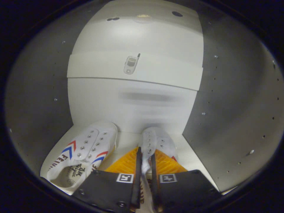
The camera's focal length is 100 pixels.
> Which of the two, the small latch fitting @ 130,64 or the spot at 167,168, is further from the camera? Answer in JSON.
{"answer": "small latch fitting @ 130,64"}
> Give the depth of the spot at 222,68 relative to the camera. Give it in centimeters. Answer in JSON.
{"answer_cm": 13.2}
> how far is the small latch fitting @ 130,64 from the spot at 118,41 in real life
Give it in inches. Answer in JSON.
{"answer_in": 3.0}
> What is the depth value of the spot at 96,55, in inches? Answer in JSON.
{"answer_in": 6.9}
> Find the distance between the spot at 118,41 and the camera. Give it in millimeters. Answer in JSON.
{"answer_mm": 169}
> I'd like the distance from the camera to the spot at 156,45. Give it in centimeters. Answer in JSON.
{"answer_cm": 17.9}
